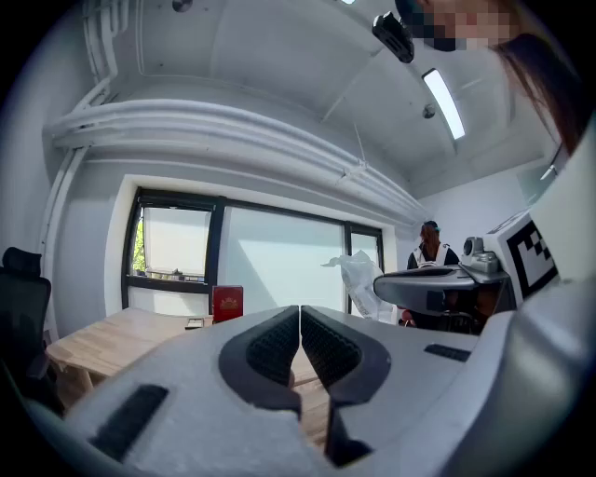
Check if the spot at (289, 228) is closer to camera than the spot at (378, 213).
=> Yes
Check if the spot at (306, 173) is closer to camera than the spot at (336, 280).
=> Yes
Check if the spot at (205, 214) is closer to camera than the spot at (217, 143).
=> No
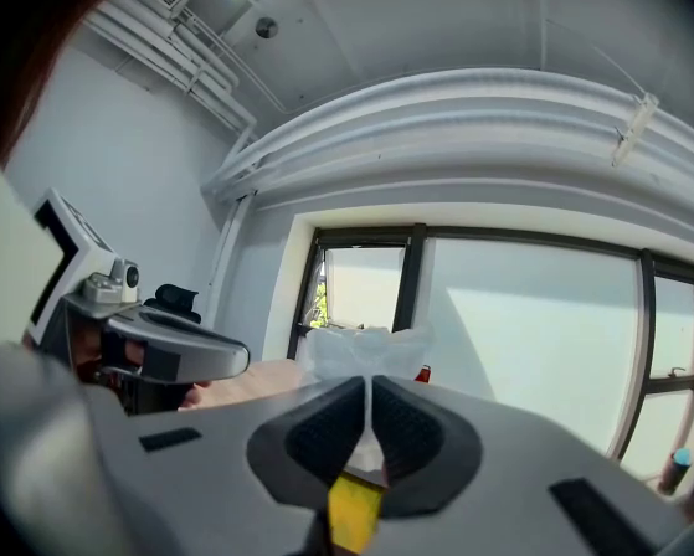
Check if the spot at (279, 171) is closer to camera than the spot at (361, 122).
=> No
Check if the spot at (438, 200) is closer to camera than the spot at (193, 264).
=> Yes
Check if the spot at (319, 116) is closer to camera than the spot at (226, 176).
=> Yes
